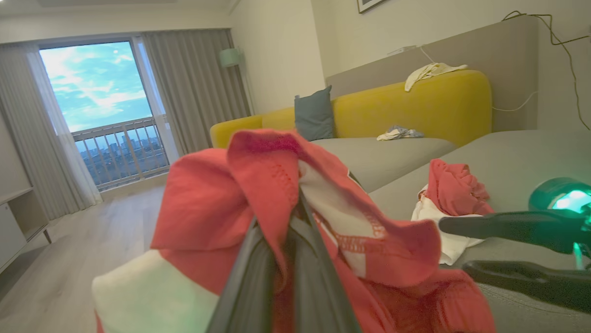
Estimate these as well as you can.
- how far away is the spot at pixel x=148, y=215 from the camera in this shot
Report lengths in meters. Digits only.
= 2.098
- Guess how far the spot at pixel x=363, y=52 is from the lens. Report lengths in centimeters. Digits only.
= 231.1
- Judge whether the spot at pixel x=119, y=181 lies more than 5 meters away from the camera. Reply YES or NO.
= NO
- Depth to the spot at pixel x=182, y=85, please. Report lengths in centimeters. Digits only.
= 339.6
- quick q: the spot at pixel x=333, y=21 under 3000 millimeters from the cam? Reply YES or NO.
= YES
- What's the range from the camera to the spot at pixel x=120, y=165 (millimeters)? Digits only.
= 3167
